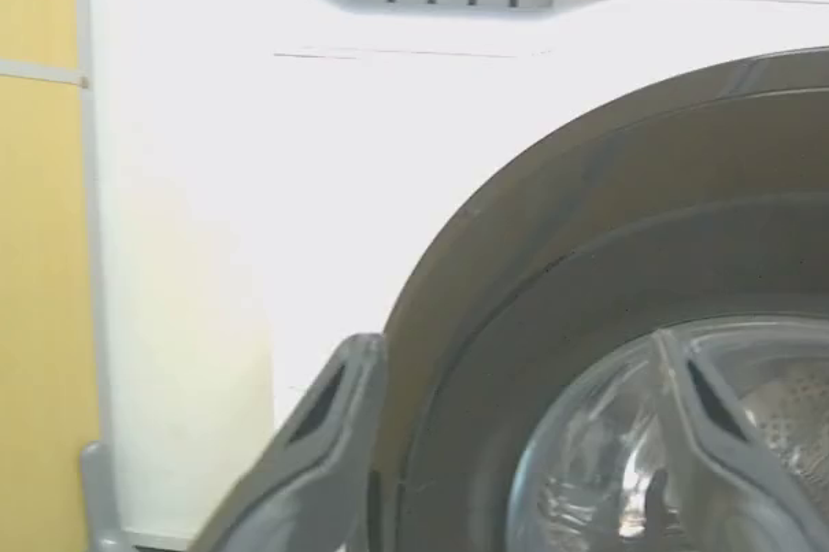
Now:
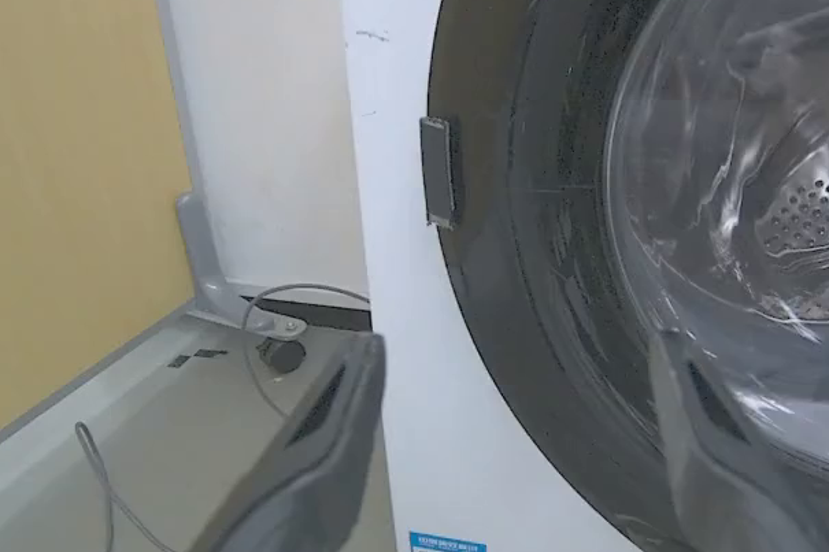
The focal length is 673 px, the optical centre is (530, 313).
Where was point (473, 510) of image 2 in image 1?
out of view
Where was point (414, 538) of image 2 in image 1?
out of view
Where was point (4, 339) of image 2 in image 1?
out of view
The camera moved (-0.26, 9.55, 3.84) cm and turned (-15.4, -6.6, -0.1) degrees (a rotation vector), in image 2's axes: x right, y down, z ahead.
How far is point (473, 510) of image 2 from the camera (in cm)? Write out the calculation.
Match in image 1: out of view, so can't triangulate
Depth ~ 53.9 cm
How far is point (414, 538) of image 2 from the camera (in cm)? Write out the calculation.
Match in image 1: out of view, so can't triangulate
Depth ~ 57.0 cm
